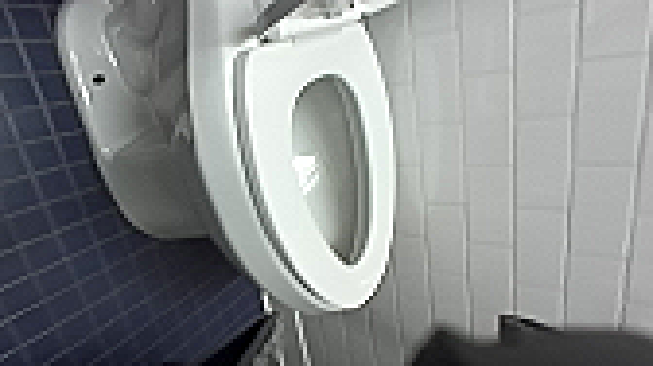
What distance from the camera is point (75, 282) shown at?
0.62 metres

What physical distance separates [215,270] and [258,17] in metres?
0.68

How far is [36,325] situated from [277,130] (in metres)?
0.53

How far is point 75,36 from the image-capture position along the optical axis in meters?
0.60

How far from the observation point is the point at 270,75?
417 millimetres

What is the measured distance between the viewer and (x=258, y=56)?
0.40 metres

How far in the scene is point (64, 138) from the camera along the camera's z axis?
1.975ft

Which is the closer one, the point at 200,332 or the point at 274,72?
the point at 274,72

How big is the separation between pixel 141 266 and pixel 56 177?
0.24m

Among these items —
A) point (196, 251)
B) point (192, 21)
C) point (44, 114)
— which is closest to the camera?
point (192, 21)

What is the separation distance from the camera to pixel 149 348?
29.04 inches

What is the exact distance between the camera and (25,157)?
21.90 inches

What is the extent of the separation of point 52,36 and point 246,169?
471mm

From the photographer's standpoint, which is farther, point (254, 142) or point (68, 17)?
point (68, 17)

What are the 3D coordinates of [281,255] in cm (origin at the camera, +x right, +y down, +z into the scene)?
(-5.2, 8.1, 45.0)

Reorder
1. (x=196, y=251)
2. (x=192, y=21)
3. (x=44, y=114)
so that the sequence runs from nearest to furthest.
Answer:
(x=192, y=21)
(x=44, y=114)
(x=196, y=251)

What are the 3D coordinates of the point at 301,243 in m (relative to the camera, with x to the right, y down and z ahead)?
(-0.027, 0.068, 0.465)

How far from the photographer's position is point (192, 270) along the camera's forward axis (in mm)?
828

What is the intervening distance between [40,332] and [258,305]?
20.81 inches

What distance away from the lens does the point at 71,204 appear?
2.012 feet

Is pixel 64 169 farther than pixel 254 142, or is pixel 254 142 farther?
pixel 64 169

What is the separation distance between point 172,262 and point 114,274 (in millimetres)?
127

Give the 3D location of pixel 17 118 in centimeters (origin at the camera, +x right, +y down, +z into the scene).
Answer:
(-48.2, -11.6, 54.8)
